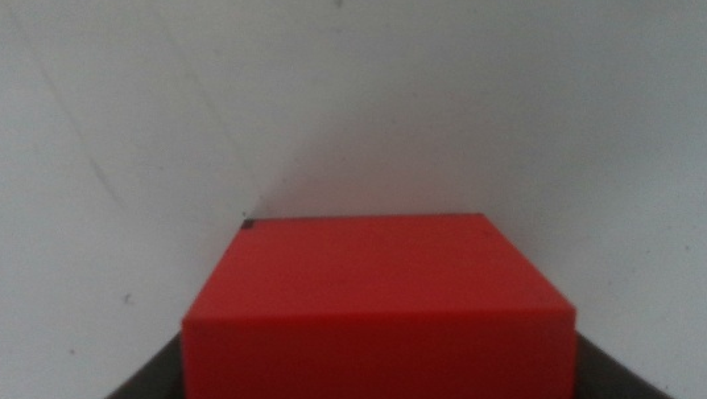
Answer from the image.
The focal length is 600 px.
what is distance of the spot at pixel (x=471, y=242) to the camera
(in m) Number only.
0.11
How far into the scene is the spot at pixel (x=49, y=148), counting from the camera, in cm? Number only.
12
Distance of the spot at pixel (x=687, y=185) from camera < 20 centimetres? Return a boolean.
true
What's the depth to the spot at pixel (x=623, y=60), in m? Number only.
0.12
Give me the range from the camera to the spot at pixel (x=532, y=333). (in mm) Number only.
84
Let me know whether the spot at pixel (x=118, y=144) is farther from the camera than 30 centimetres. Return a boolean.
false
